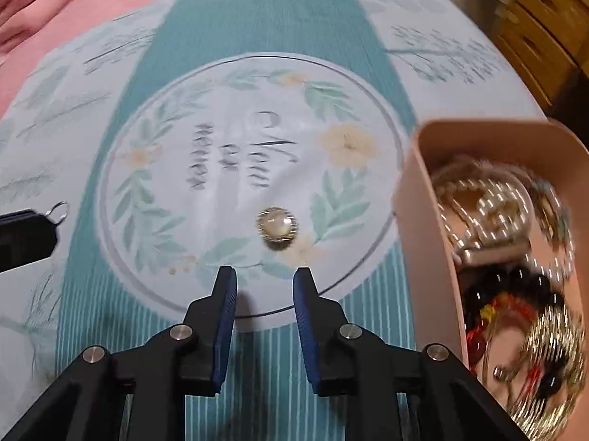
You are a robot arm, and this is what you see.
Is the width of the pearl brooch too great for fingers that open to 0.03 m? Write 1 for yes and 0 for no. 0
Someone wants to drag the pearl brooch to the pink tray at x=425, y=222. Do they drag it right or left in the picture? right
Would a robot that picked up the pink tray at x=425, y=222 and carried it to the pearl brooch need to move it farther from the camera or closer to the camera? farther
